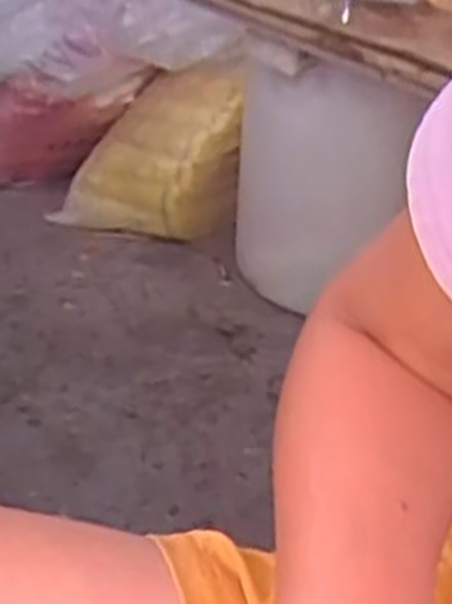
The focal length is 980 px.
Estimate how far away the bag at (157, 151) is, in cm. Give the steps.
Endpoints: (44, 215), (230, 215)
Physical size: about 30.8 cm
Apparent size = 230 - 44 = 186 px
Depth = focal length * physical size / apparent size = 980 * 30.8 / 186 = 162.3 cm
